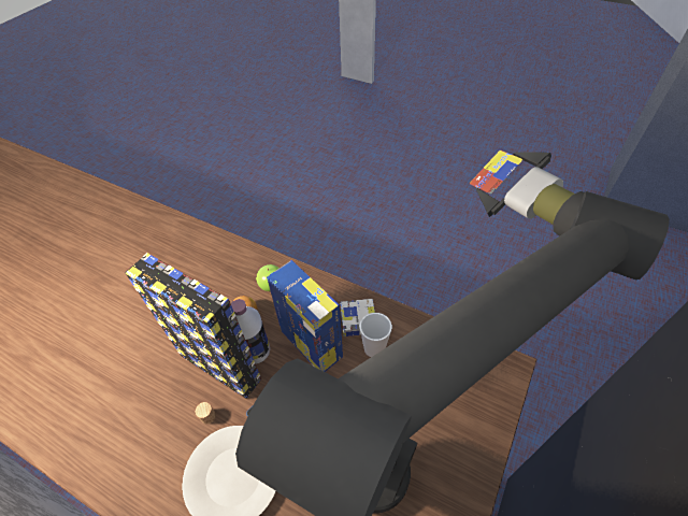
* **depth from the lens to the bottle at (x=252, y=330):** 89.7cm
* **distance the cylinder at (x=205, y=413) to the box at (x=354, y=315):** 37.2cm
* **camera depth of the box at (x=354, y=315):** 103.1cm
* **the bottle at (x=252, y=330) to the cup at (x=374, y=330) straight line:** 26.9cm
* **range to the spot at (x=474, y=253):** 221.7cm
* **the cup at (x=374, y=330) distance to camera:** 99.5cm
